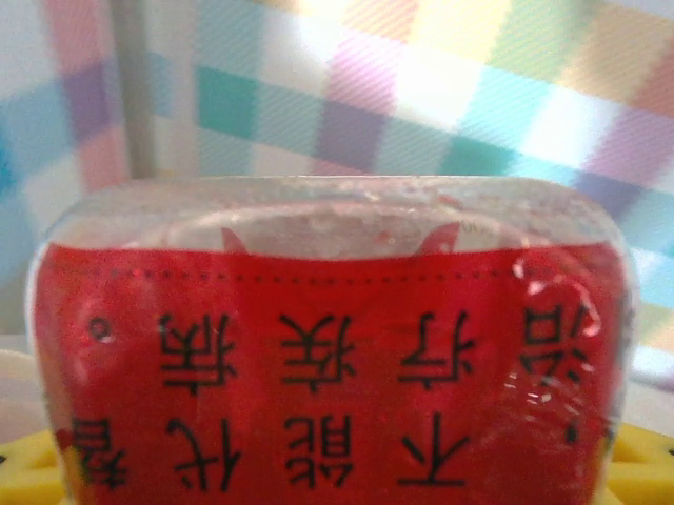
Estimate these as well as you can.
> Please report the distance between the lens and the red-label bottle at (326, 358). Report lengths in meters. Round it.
Around 0.06 meters.
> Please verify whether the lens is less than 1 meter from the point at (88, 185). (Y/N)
Y
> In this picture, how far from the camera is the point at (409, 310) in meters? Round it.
The camera is 0.06 meters from the point at (409, 310).
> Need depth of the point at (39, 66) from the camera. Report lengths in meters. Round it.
Depth: 0.41 meters.
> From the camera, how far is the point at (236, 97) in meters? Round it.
Somewhere near 0.56 meters.
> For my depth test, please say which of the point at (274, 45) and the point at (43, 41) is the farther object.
That would be the point at (274, 45).
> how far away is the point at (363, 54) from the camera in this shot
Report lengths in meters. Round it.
The depth is 0.49 meters.
